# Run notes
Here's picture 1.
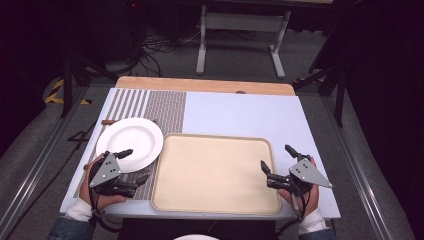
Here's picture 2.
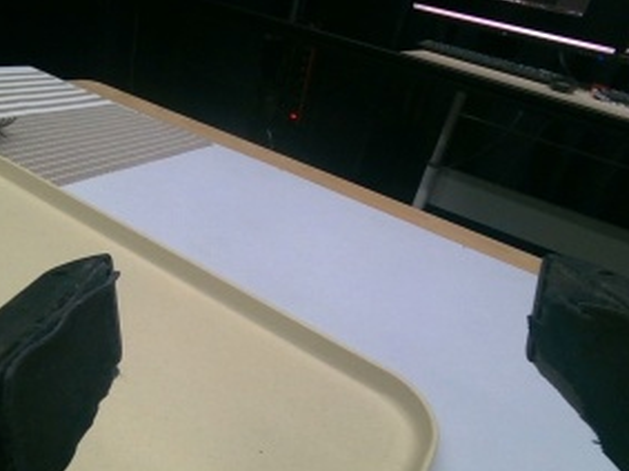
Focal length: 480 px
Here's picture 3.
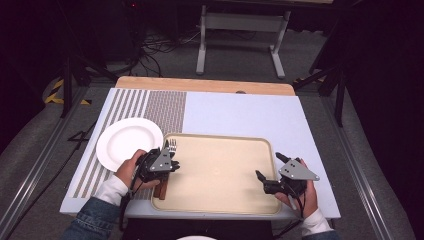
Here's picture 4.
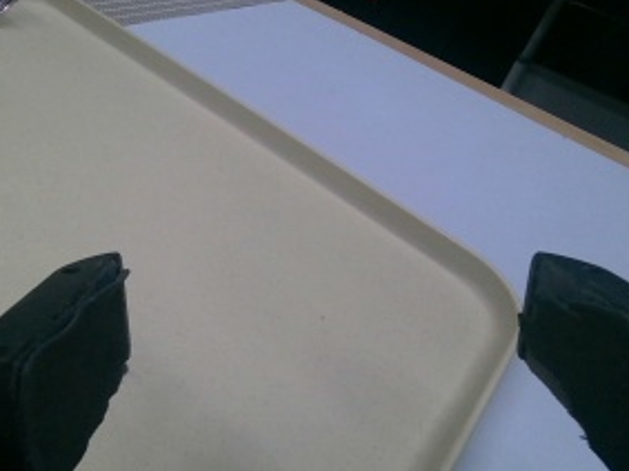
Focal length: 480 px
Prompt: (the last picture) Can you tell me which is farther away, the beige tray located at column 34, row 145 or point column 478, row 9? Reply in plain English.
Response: Between point column 478, row 9 and the beige tray located at column 34, row 145, the one that lies farther from the camera is point column 478, row 9.

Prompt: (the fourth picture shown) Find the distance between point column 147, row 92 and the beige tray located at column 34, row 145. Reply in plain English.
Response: distance from point column 147, row 92 to the beige tray located at column 34, row 145 is roughly 7.8 centimetres

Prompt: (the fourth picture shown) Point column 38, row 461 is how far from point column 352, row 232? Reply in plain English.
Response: The 3D distance between point column 352, row 232 and point column 38, row 461 comes to 17.9 centimetres.

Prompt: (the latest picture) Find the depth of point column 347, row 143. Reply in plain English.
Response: The camera is separated from point column 347, row 143 by 29.4 centimetres.

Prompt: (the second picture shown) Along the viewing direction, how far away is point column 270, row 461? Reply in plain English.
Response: The camera depth at point column 270, row 461 is 19.7 centimetres.

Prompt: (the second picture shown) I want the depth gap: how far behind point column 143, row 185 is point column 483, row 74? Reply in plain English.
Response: Relative to point column 143, row 185, point column 483, row 74 is further back by 79.8 centimetres.

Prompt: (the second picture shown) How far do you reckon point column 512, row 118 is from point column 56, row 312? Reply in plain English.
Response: The distance of point column 512, row 118 from point column 56, row 312 is about 172.1 centimetres.

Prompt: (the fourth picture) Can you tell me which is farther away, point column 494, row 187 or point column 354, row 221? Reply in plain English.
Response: Between point column 494, row 187 and point column 354, row 221, the more distant from the lens is point column 494, row 187.

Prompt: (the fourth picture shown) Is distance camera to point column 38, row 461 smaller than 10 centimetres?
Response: Yes.

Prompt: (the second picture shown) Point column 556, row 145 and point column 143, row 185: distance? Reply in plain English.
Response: The straight-line distance between point column 556, row 145 and point column 143, row 185 is 150.9 centimetres.

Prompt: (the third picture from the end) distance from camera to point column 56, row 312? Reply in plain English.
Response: The estimated depth of point column 56, row 312 from the camera is 6.6 centimetres.

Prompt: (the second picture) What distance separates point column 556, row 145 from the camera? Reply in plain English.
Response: The z-distance from the camera to point column 556, row 145 is 157.8 centimetres.

